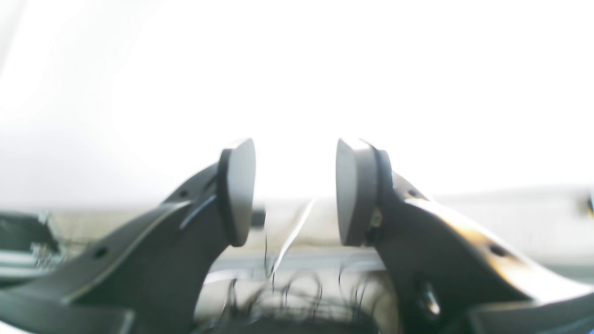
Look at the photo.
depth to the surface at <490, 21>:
21cm
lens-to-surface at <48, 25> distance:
35cm
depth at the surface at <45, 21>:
35cm
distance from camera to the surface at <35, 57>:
33cm
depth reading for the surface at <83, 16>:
33cm
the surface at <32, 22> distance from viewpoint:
36cm
